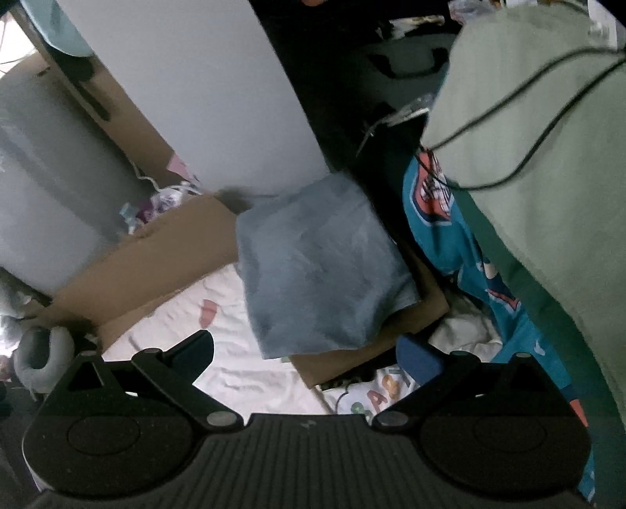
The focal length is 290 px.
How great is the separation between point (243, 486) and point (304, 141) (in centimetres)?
56.5

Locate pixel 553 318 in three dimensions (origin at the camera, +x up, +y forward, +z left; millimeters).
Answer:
(-45, 183, -206)

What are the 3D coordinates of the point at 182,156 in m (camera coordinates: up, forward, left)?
(0.203, 0.468, 0.242)

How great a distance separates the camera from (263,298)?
441mm

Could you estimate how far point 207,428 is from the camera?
0.175 feet

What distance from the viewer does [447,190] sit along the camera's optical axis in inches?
13.20

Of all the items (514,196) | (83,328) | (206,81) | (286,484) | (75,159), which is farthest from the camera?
(83,328)

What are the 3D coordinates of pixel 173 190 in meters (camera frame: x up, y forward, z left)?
(0.176, 0.601, 0.324)

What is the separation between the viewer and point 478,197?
0.239 meters

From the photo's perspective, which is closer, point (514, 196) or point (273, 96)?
point (514, 196)

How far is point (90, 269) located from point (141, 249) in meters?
0.217

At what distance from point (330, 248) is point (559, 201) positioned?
0.348 m

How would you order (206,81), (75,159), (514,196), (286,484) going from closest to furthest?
1. (286,484)
2. (514,196)
3. (206,81)
4. (75,159)

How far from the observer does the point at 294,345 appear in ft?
1.287

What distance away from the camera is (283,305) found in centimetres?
42.5

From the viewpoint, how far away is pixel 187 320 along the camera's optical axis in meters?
0.676

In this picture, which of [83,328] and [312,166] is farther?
[83,328]

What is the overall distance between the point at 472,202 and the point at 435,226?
14.3 cm

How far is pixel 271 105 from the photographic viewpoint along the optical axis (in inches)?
17.76

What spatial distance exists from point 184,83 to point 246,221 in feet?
0.918

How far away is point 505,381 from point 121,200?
2.993ft

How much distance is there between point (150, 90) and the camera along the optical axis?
353 millimetres
